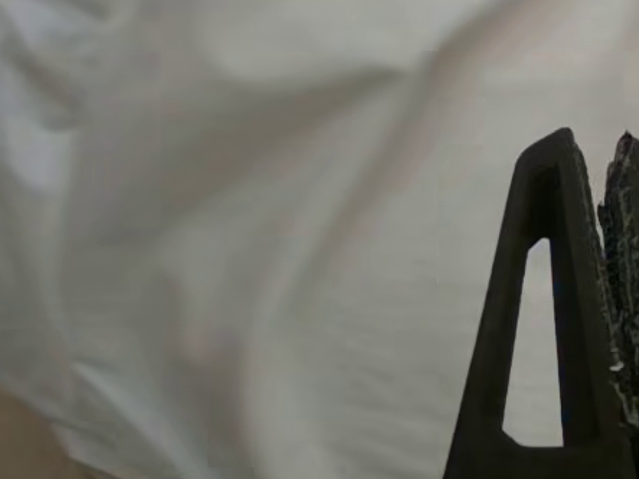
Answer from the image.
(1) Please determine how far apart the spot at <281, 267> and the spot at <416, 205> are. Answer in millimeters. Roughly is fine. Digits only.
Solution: 48
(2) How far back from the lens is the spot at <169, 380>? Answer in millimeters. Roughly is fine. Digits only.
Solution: 396
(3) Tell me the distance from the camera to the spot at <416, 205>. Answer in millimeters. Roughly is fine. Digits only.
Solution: 297
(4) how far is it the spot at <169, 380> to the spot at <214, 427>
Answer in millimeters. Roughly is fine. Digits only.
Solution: 32
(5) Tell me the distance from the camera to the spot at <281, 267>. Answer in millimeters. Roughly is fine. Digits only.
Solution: 312
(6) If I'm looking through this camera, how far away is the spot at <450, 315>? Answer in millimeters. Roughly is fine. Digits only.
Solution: 305
